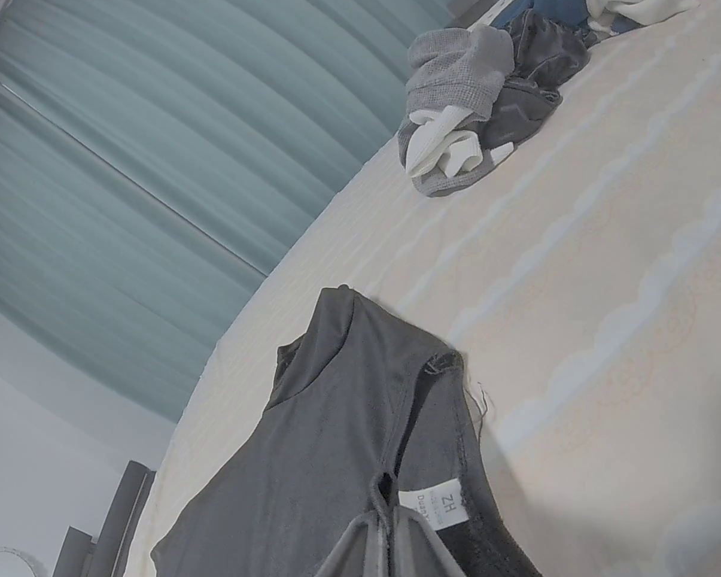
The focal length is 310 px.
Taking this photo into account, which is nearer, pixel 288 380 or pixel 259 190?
pixel 288 380

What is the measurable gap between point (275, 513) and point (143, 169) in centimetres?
181.8

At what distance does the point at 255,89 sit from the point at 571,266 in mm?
1629

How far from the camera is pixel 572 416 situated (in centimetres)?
9.7

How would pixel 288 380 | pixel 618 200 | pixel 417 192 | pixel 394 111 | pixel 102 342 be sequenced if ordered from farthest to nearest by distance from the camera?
pixel 102 342, pixel 394 111, pixel 417 192, pixel 288 380, pixel 618 200

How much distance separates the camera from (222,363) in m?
0.903

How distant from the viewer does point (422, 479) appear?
4.73 inches

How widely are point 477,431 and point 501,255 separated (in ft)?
0.392

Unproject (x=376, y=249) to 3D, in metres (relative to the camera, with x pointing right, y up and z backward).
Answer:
(0.020, 0.049, -0.397)

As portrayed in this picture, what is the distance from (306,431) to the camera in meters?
0.228

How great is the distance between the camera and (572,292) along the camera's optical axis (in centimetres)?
13.4

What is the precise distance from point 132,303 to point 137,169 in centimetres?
82.3

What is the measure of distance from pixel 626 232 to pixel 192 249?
6.122 ft

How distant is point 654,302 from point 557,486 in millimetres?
85

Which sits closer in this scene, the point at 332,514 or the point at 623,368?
the point at 623,368

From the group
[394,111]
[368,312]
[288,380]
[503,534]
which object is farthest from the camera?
[394,111]

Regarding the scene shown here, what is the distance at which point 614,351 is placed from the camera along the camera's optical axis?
99mm

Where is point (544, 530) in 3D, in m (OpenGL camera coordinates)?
(0.064, -0.081, -0.075)

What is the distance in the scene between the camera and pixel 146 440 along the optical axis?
1968 millimetres

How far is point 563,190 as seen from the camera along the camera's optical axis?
0.617 feet

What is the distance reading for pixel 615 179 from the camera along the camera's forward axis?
154 mm

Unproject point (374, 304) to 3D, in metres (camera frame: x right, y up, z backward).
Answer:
(0.012, -0.014, -0.263)

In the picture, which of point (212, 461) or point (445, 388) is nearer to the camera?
point (445, 388)
